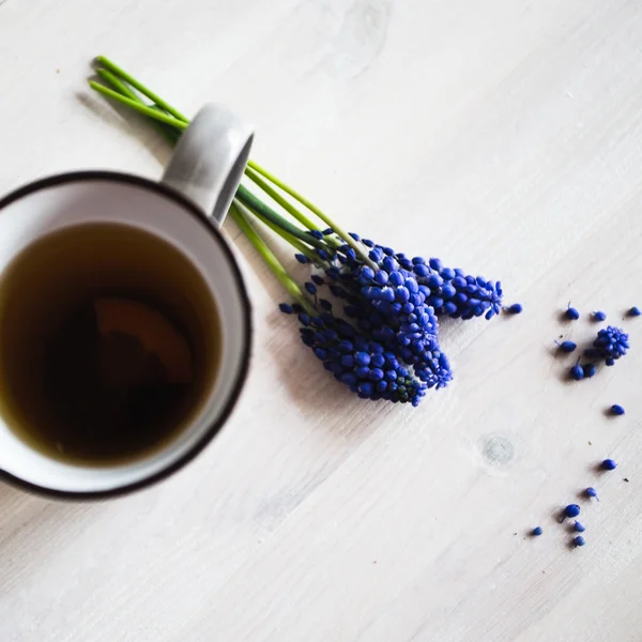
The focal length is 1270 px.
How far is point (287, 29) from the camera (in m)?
0.424
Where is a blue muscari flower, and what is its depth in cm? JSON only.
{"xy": [434, 281], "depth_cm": 40.7}
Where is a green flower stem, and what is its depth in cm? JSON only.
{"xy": [253, 171], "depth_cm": 41.5}
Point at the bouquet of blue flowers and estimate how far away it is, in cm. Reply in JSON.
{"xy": [344, 281], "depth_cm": 40.8}
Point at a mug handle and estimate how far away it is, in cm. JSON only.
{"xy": [211, 159], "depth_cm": 34.2}
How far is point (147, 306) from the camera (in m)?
0.394
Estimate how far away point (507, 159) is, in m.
0.432
